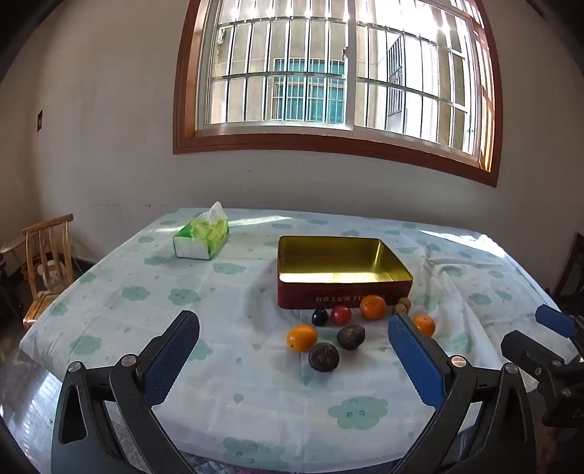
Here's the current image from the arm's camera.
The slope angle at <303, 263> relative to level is 2°.
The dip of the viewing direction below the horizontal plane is 23°.
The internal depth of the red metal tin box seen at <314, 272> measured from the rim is 44 millimetres.
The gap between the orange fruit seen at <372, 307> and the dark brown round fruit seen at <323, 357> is 97 millimetres.
